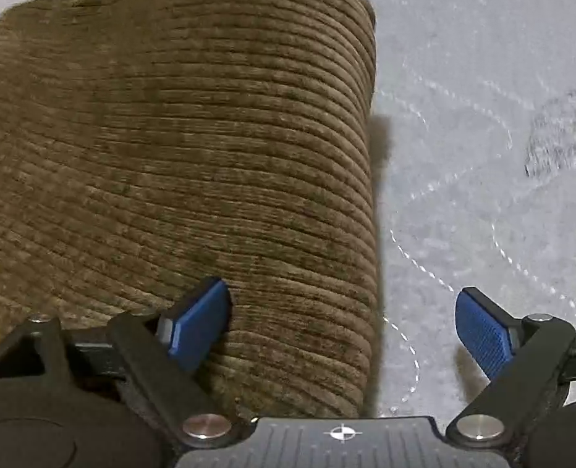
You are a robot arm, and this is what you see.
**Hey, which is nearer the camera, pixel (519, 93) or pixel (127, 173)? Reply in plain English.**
Between pixel (519, 93) and pixel (127, 173), the one that comes first in depth is pixel (127, 173).

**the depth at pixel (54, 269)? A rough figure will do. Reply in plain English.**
Pixel (54, 269) appears at a camera distance of 17 cm.

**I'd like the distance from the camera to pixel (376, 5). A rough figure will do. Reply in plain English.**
The estimated depth of pixel (376, 5) from the camera is 38 cm.

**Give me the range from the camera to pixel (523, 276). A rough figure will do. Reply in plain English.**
Relative to the camera, pixel (523, 276) sits at a depth of 20 cm.

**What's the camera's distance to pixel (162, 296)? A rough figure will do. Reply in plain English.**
From the viewpoint of this photo, pixel (162, 296) is 15 cm away.

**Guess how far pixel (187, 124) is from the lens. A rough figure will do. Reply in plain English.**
Seen from the camera, pixel (187, 124) lies at a depth of 18 cm.

